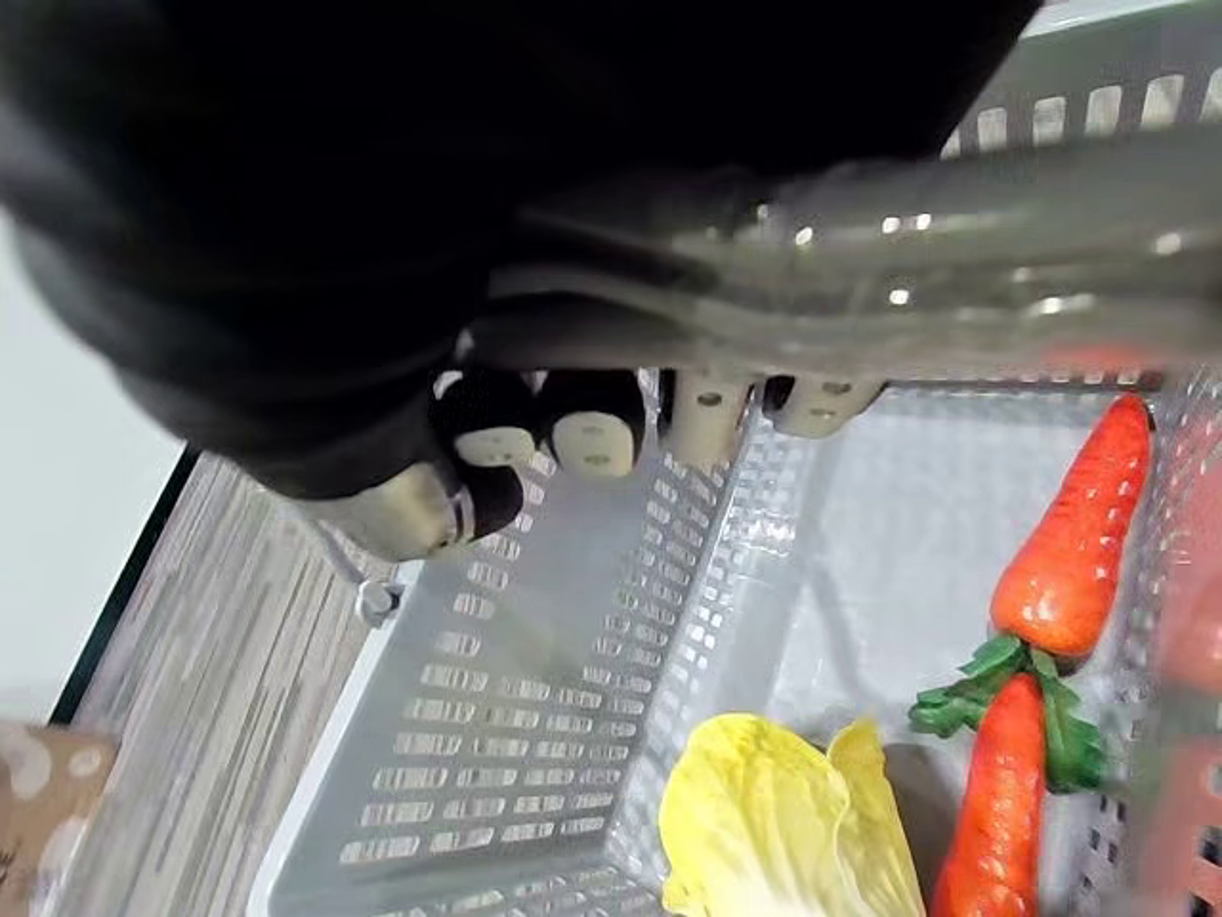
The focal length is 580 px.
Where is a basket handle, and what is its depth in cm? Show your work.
Pixel: (917, 268)
Endpoints: (842, 168), (858, 376)
Apparent size = √((858 − 842)² + (376 − 168)²) = 209 px
True size ≈ 2.1 cm
Depth = focal length × true size / apparent size = 580 × 2.1 / 209 = 5.8 cm
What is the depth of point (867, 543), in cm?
32.1
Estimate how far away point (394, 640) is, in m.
0.192
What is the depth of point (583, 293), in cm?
6.7
